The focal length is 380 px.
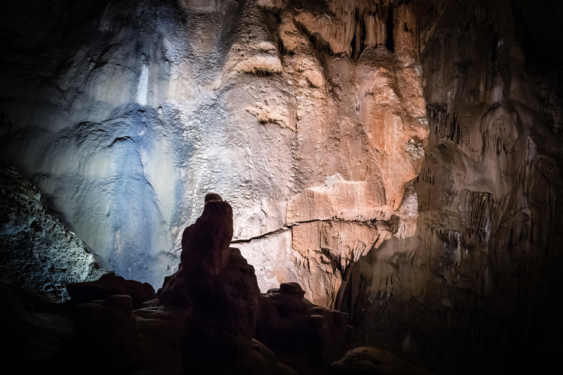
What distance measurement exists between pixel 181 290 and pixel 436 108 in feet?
13.9

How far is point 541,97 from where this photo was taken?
5.14 metres

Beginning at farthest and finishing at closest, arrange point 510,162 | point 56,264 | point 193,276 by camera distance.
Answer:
point 510,162 → point 56,264 → point 193,276

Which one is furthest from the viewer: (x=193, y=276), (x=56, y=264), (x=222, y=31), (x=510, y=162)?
(x=510, y=162)

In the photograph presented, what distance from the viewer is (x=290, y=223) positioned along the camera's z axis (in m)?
3.96

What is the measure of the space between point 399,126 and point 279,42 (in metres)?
1.56

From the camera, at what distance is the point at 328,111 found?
4066 mm

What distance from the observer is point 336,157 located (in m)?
4.00

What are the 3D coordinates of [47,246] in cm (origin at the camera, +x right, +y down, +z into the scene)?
(-211, 53, 340)

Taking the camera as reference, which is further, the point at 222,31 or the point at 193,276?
the point at 222,31

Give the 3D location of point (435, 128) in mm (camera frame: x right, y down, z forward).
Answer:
(2132, -812, 5227)

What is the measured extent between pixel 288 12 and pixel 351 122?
1.32m

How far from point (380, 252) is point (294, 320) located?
10.2 ft

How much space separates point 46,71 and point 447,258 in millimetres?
5468

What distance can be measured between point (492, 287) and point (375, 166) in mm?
2577

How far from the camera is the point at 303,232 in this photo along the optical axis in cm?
400

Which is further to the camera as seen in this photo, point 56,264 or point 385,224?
point 385,224

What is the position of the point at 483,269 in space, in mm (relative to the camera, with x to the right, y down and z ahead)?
(2747, 1111, 5129)

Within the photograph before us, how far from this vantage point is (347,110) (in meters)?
4.16

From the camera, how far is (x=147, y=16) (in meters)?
3.88

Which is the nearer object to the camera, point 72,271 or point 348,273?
point 72,271

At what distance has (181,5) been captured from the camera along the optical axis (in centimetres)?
401

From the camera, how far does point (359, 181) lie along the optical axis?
13.3 ft
